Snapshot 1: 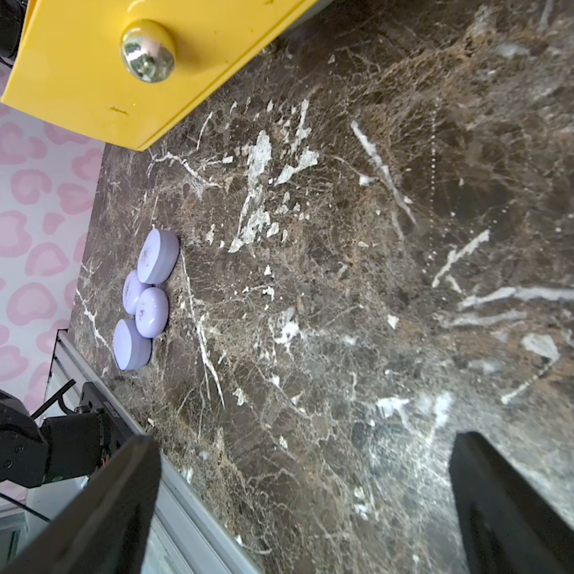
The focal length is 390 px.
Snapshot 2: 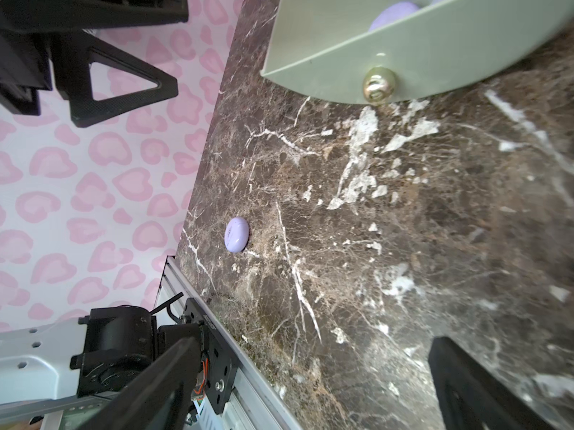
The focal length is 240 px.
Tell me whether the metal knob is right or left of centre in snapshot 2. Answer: right
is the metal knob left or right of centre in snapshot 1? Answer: left
